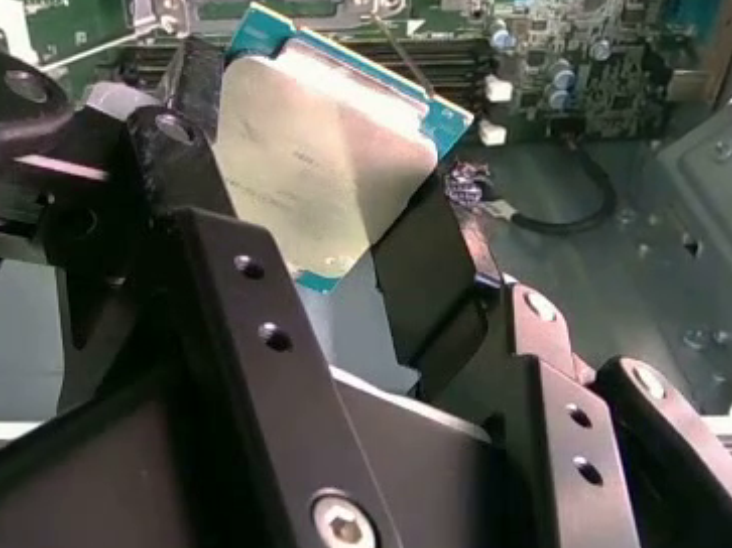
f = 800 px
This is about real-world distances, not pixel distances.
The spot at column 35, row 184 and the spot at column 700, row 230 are 224 millimeters apart.
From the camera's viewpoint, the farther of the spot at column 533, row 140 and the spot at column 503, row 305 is the spot at column 533, row 140.
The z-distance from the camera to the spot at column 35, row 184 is 98 millimeters.
